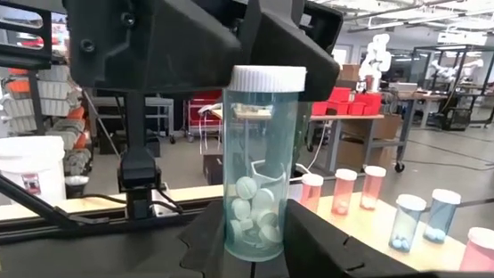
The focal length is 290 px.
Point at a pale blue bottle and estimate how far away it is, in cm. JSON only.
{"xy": [256, 179], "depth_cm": 8.9}
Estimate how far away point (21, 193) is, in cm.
52.8
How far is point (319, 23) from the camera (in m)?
0.168
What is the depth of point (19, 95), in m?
2.148
